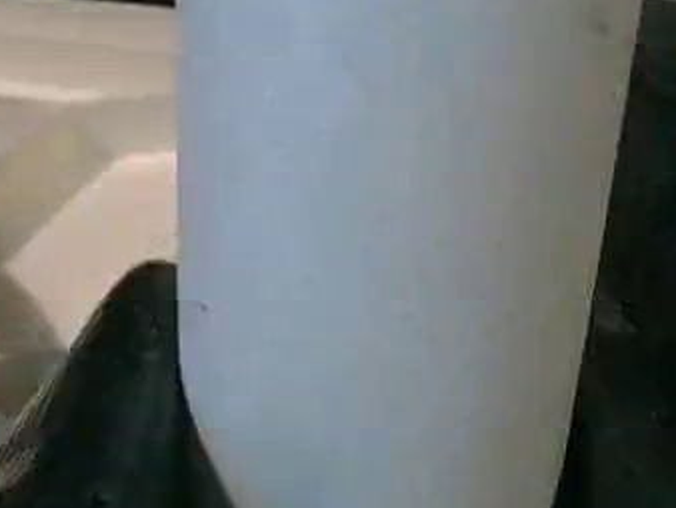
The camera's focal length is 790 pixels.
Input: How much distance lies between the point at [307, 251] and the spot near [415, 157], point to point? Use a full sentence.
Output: Going straight from the point at [307, 251] to the spot near [415, 157] covers 0.5 inches.
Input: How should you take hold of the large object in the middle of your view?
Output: Gently, by its two sides
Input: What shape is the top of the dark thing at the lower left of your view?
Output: A rounded peak
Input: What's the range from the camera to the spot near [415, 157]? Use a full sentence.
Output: Measured from the camera, the spot near [415, 157] is 2.4 inches away.
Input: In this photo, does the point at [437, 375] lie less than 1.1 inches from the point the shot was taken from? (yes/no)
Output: No
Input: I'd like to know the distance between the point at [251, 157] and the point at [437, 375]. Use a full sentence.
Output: A string stretched from the point at [251, 157] to the point at [437, 375] would measure 0.9 inches.
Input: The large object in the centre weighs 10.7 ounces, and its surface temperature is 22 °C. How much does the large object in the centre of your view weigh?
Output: The large object in the centre weighs 10.7 ounces.
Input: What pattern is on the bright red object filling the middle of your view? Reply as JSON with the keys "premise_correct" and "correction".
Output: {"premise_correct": false, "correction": "The object in the middle is not bright red; it is plain whitish with a bluish-grey tint and has no clear pattern."}
